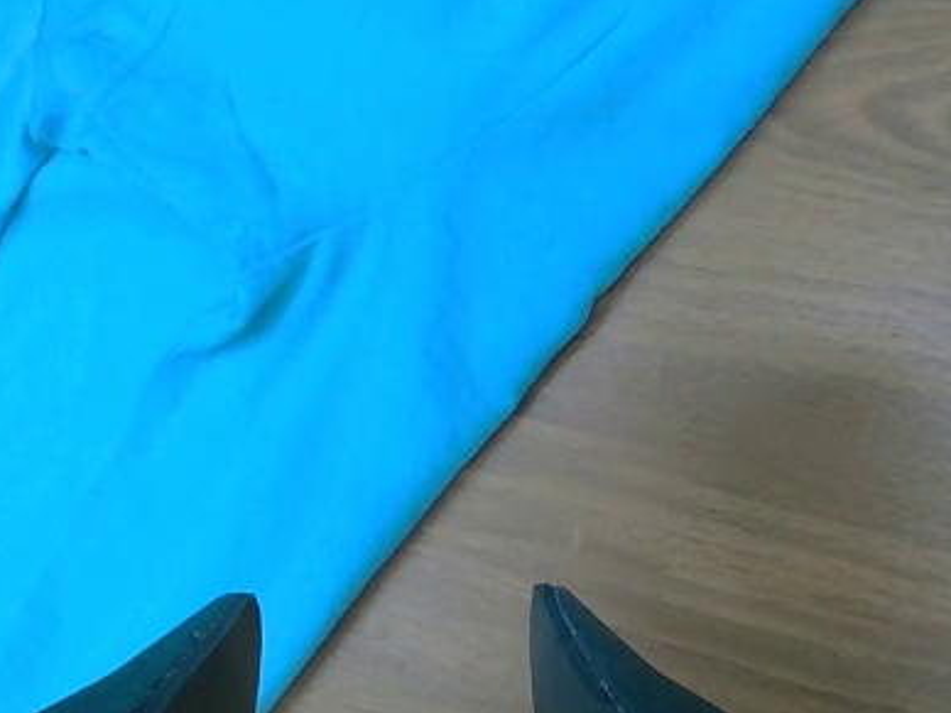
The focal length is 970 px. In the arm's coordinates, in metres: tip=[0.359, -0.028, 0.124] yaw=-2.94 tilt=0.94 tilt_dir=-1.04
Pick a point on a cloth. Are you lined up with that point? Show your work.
Cloth: pixel (216, 204)
Going straight down, the gripper lands at: (568, 561)
Error right in the image ≈ -0.091 m
Error up in the image ≈ 0.095 m
Image right, in the arm's axes = (cos(yaw), sin(yaw)) = (cos(-2.94), sin(-2.94)) = (-0.980, -0.200)
Image up, in the arm's axes = (-sin(yaw), cos(yaw)) = (0.200, -0.980)
Move = error right · image right + error up · image up = -0.091 · (-0.980, -0.200) + 0.095 · (0.200, -0.980) = (0.108, -0.075) m
Goal = tip + move = (0.359, -0.028) + (0.108, -0.075) = (0.467, -0.103) m
Length of the move = √(0.108² + (-0.075)²) = 0.131 m
Lined up (within 0.02 m)? 0.131 ≥ 0.02, so no
